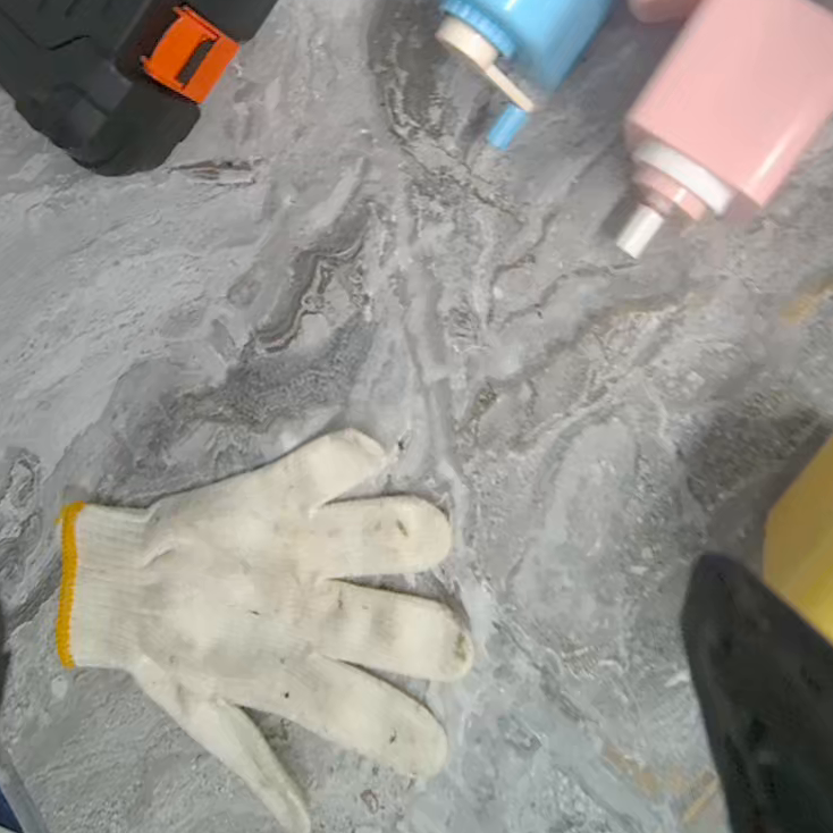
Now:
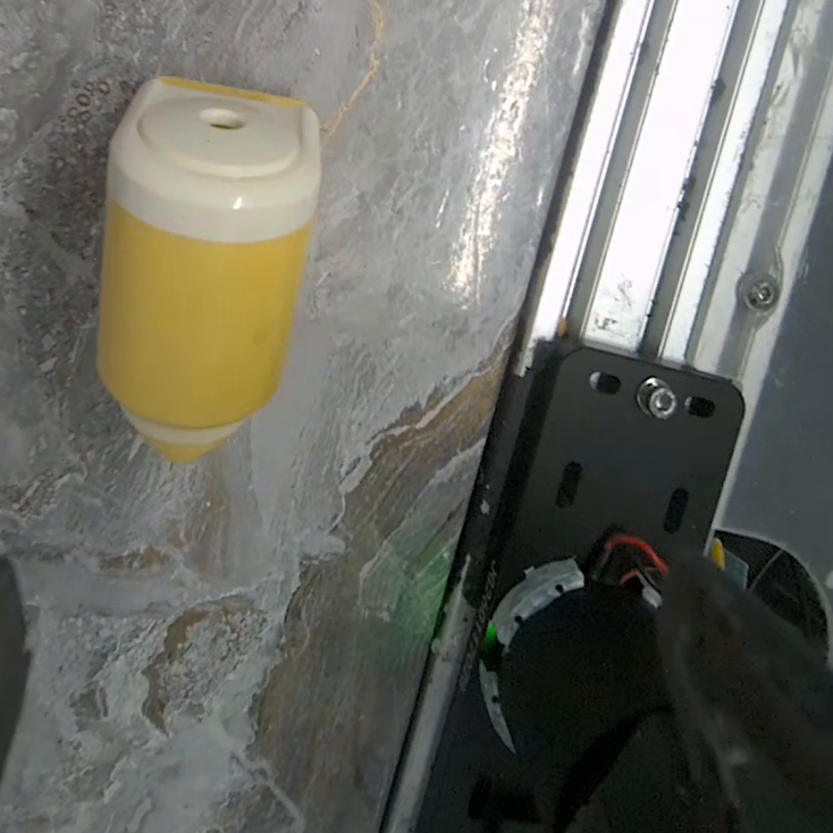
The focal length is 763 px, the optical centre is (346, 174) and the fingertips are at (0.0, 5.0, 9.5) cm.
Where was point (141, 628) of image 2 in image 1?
[609, 827]
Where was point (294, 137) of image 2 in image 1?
out of view
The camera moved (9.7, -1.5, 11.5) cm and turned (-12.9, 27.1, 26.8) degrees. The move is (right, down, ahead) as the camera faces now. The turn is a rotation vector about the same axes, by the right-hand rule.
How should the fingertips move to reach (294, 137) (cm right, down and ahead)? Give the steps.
Same point in image 1: out of view, so can't triangulate
Depth ~ 17.3 cm
Right of the camera = (x - centre x) * depth / focal length = (294 - 346) * 17.3 / 763 = -1.2 cm
Down from the camera = (y - centre y) * depth / focal length = (137 - 174) * 17.3 / 763 = -0.8 cm
From the fingertips = (right, down, depth) - fingertips = (-1.2, -0.8, 17.3) - (0.0, 5.0, 9.5) = (-1.2, -5.8, 7.8) cm
If I closed now, would that point be between the fingertips? no
